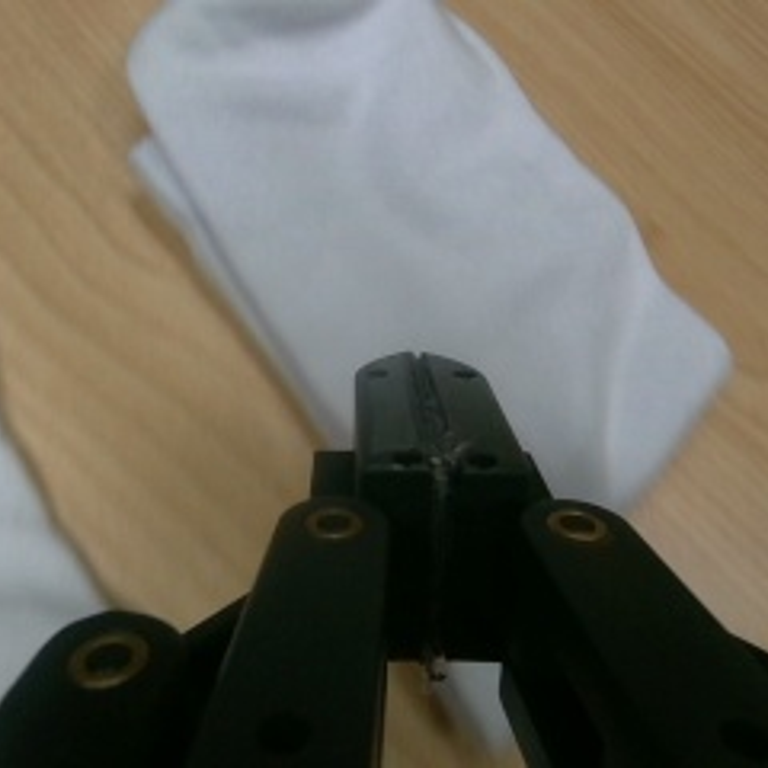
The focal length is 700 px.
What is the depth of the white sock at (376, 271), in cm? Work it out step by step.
Real span ≈ 8.1 cm
Opposite edges: (270, 350), (558, 138)
Span in pixels = sqrt((558 - 270)^2 + (350 - 138)^2) = 358 px
Depth = focal length * real span / span in pixels = 700 * 8.1 / 358 = 15.8 cm
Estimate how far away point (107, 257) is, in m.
0.147
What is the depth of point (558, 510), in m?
0.075
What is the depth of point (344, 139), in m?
0.151
